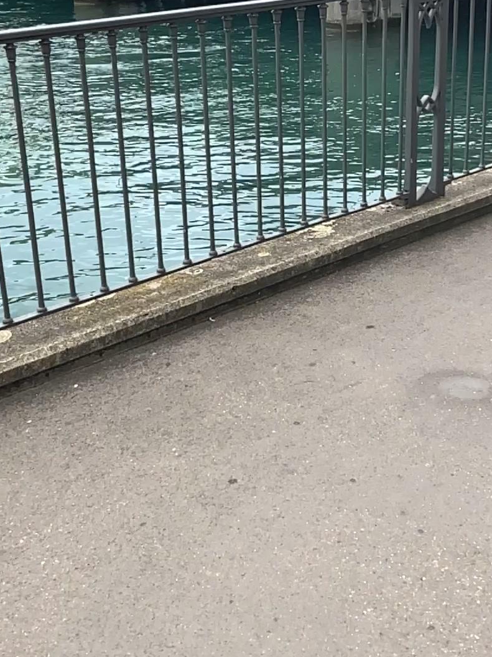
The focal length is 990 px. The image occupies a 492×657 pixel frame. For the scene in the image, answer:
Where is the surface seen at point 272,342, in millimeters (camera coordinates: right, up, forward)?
(94, -49, 3589)

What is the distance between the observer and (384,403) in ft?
10.3

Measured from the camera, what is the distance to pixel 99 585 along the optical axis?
2.41 m

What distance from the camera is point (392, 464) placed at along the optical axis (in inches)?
111

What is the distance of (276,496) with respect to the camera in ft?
8.86

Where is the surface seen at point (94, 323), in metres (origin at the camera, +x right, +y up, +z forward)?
(-0.54, 0.02, 3.63)

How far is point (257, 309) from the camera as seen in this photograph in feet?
12.7

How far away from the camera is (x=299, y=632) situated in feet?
7.31

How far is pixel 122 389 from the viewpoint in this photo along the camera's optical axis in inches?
131

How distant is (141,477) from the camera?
111 inches

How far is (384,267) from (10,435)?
1839 mm

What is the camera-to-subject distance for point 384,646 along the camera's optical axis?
85.7 inches

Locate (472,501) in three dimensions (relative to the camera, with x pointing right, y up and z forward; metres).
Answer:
(0.60, -0.46, 2.64)
